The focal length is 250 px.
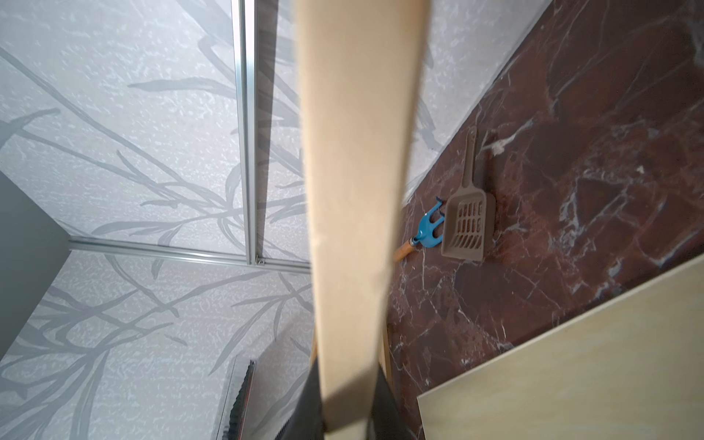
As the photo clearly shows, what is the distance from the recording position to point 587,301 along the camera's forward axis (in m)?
0.241

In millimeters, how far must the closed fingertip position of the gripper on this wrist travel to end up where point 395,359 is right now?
551

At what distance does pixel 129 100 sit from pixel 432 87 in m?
0.547

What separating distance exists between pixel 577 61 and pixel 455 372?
41.5cm

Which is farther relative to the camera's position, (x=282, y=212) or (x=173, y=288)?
(x=173, y=288)

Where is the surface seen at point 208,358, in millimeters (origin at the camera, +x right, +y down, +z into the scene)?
(-407, 380, 740)

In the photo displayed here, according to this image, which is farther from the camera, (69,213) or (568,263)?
(69,213)

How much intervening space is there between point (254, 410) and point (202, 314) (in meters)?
0.313

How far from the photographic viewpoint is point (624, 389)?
0.198 meters

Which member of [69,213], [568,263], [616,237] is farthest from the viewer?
[69,213]

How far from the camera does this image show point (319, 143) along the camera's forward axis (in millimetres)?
35

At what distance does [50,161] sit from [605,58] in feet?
3.170

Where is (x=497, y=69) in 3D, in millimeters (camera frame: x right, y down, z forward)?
(243, -225, 392)

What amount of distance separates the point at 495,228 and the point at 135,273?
3.301 ft

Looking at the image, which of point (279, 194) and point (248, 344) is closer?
point (279, 194)

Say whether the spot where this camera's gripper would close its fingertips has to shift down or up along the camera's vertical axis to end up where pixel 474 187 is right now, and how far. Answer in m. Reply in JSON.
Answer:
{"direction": "up", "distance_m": 0.099}

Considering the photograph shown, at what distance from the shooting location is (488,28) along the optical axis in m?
0.370

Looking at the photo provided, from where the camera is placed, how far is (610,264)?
22.7 cm

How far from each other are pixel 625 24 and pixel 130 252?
1.163 m

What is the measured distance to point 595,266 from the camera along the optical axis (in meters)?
0.238

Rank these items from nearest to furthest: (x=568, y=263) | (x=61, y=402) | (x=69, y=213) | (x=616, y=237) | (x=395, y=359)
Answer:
(x=616, y=237), (x=568, y=263), (x=395, y=359), (x=61, y=402), (x=69, y=213)

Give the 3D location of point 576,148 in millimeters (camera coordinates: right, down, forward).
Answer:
(251, -74, 266)

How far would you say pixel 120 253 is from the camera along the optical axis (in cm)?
81.0

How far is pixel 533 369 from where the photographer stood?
10.49 inches

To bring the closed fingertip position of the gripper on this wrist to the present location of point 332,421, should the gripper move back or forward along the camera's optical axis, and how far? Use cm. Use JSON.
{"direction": "back", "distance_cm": 2.6}

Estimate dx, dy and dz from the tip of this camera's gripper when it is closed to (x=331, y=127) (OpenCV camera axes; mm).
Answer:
(-2, -63, -61)

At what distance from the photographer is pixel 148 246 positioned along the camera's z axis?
82.3cm
